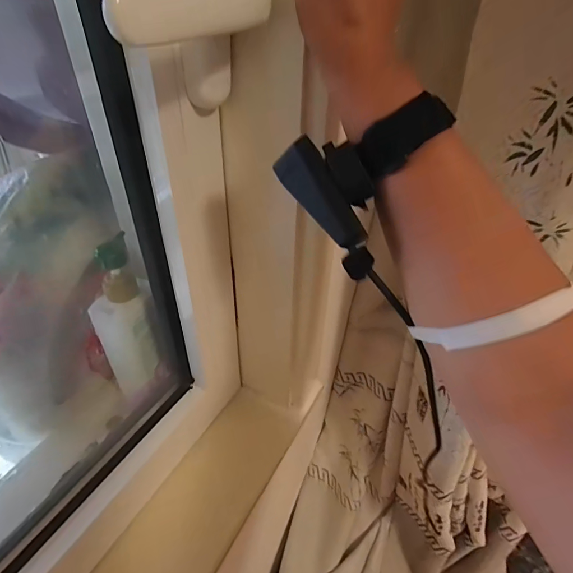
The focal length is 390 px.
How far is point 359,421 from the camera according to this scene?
2.514 ft

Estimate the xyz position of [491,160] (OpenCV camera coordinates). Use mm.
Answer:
(182, -111, 341)

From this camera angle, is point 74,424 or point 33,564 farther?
point 74,424

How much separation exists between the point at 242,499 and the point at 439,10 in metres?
0.60

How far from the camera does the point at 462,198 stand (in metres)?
0.20

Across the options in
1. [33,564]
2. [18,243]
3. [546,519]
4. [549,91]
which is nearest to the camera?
[546,519]

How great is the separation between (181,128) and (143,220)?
0.284 feet

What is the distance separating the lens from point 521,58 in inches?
11.65

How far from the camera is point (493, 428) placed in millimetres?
200

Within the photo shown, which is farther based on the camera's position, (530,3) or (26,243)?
(26,243)

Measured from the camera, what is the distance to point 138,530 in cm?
40.0

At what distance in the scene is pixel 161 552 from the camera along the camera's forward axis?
39.8cm

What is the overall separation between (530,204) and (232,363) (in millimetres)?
371

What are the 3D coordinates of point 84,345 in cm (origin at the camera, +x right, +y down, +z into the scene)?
(-28.9, 8.5, 55.2)

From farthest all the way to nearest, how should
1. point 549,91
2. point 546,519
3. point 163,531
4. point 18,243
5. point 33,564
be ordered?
point 18,243
point 163,531
point 33,564
point 549,91
point 546,519

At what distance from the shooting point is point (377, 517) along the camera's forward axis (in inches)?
33.76

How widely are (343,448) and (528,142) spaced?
67.8 cm

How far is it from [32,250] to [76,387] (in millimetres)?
201

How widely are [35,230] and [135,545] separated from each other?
1.259ft

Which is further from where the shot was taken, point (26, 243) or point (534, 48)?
point (26, 243)

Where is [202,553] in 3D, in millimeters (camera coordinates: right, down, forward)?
(-89, 284, 410)

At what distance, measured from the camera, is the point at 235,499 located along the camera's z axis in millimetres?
446

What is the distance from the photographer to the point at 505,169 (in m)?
0.33
